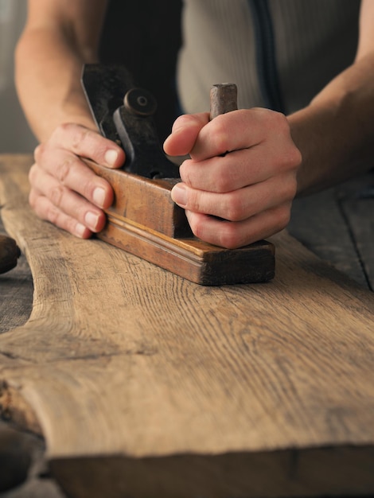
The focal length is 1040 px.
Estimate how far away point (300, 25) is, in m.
0.981
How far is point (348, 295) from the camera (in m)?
0.660
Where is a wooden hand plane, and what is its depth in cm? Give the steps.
Location: (153, 187)
Edges: (83, 68), (216, 284)
Size in pixels = √((216 - 83)² + (284 - 68)²) = 254 px
True size ≈ 17.5 cm
Distance from the camera = focal length · true size / size in pixels = 1040 · 17.5 / 254 = 71.7 cm
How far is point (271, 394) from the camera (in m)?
0.526
